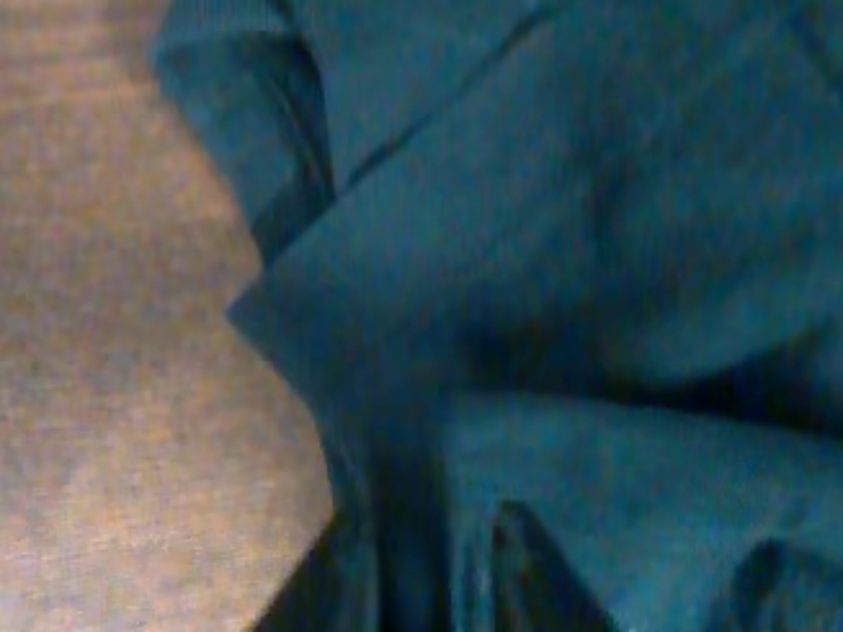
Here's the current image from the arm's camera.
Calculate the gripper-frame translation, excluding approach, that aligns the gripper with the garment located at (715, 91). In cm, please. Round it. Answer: 5 cm right, 3 cm up
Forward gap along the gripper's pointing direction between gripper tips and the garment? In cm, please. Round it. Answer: ~8 cm
